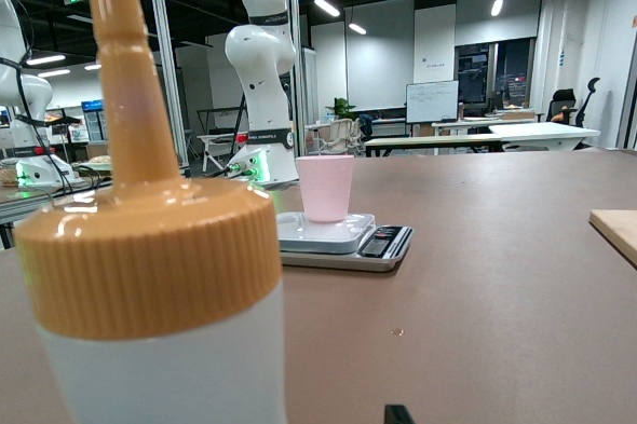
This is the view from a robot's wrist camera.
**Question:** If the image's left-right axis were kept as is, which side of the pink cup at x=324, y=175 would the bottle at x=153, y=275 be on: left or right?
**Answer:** left

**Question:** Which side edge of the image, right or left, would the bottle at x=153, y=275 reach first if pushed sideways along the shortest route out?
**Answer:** left

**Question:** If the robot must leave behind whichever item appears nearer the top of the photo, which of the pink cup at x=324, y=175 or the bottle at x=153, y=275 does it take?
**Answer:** the bottle

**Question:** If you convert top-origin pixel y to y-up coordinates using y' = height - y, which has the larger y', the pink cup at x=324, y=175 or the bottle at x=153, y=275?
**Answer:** the pink cup

